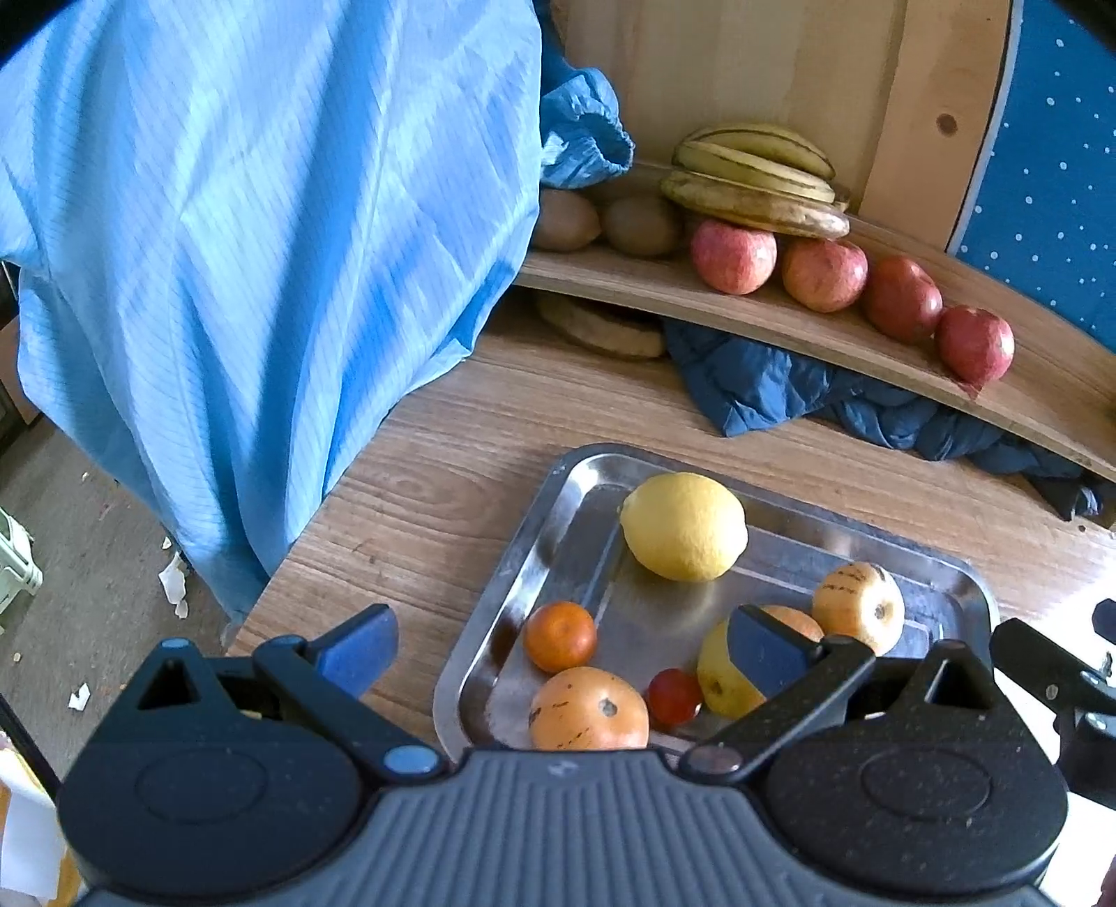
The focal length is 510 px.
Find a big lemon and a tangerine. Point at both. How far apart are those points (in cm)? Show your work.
Big lemon: pixel (683, 526), depth ≈ 22.6 cm
Tangerine: pixel (561, 635), depth ≈ 21.0 cm
Offset across the image ≈ 7.1 cm
Depth offset = 22.6 - 21.0 = 1.6 cm
Straight-line distance = sqrt(offset across the image^2 + depth offset^2) = sqrt(7.1^2 + 1.6^2) = 7.3 cm
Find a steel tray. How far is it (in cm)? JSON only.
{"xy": [559, 503], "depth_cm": 27.1}
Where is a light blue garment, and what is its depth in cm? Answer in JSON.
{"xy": [244, 244], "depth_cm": 19.2}
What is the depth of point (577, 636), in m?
0.211
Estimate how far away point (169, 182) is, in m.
0.133
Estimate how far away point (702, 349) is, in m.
0.345
